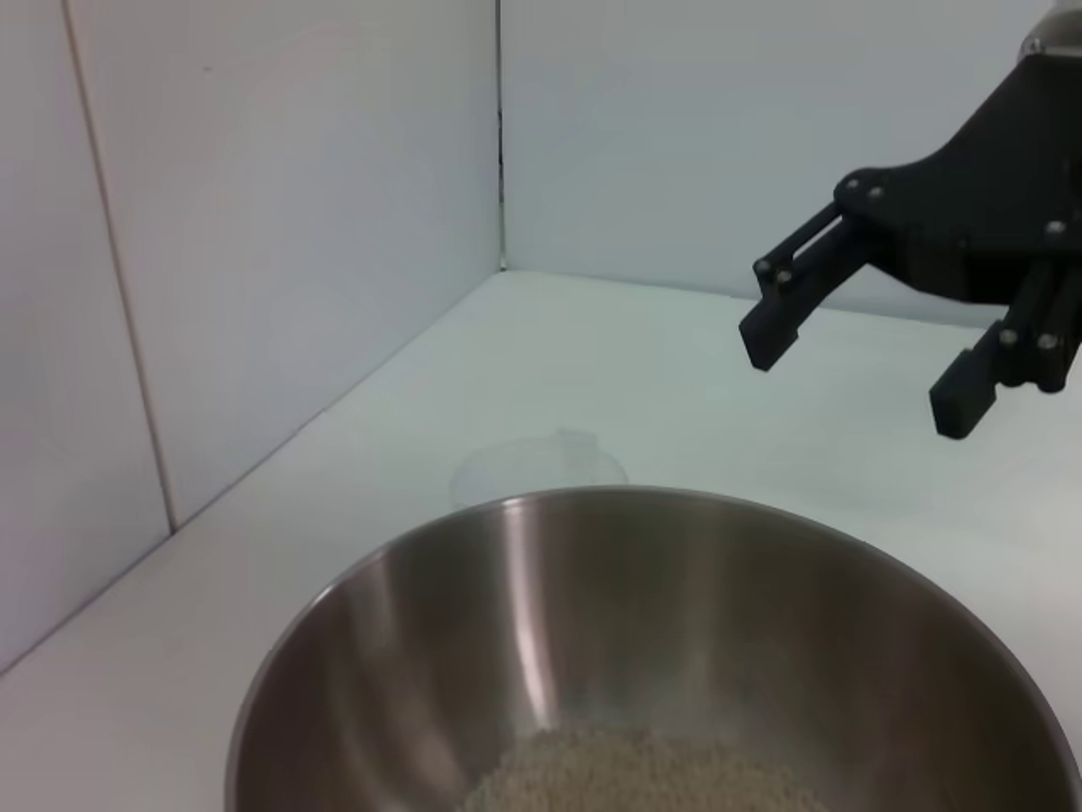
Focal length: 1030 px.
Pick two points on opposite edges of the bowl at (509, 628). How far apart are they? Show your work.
Physical span ≈ 21.8 cm
Opposite edges: (273, 649), (1008, 649)
Span in pixels = 1008 - 273 = 735 px
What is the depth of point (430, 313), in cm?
73.0
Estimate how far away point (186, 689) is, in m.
0.419
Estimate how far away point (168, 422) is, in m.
0.493
